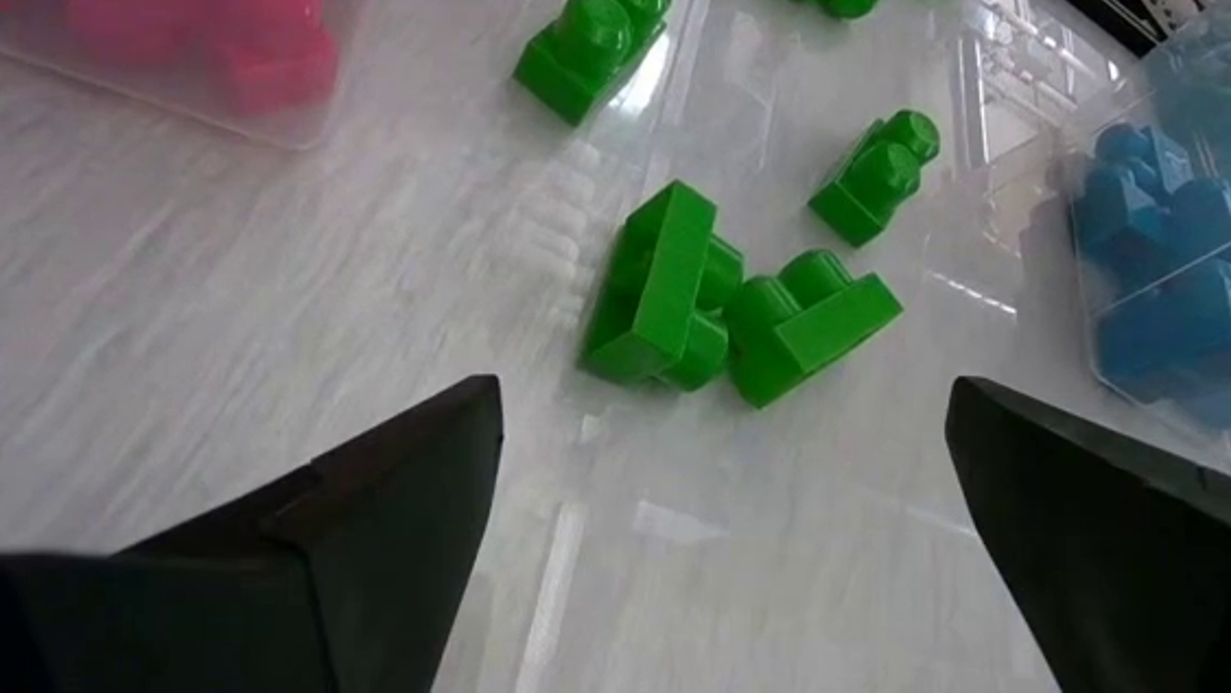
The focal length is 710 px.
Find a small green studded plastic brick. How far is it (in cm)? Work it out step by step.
Pixel: (875, 178)
Edge pixels: (835, 230), (927, 115)
Span in the image = √((927 − 835)² + (230 − 115)²) = 147 px
Physical span ≈ 6.6 cm
Distance from the camera = focal length × physical span / span in the image = 710 × 6.6 / 147 = 31.9 cm
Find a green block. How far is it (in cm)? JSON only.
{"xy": [580, 60], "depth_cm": 25.2}
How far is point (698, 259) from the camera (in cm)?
22.9
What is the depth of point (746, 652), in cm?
21.3
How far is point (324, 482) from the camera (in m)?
0.071
